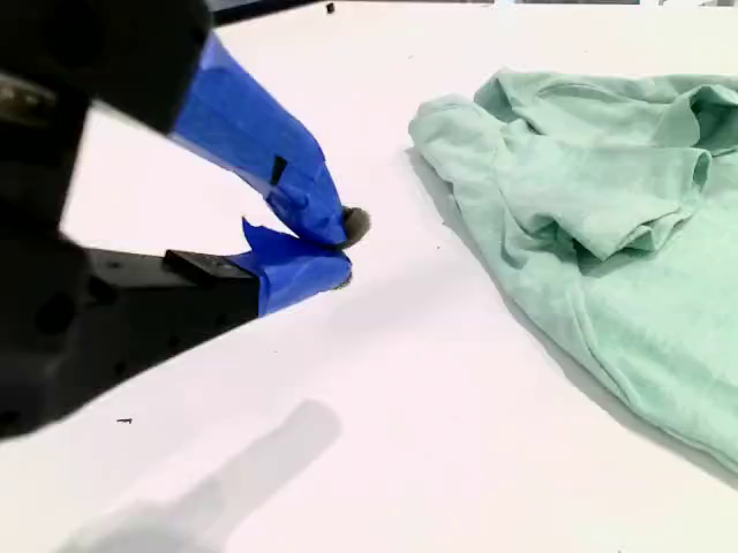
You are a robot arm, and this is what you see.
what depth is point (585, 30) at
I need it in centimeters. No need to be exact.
It's about 46 cm away.
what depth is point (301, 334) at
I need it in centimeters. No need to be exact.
The camera is 18 cm from point (301, 334).
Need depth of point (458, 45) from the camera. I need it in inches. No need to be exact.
About 18 in from the camera.
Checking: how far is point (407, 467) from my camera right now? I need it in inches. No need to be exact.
About 5 in.
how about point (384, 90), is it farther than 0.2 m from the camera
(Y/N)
Y
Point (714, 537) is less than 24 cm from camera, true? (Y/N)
Y
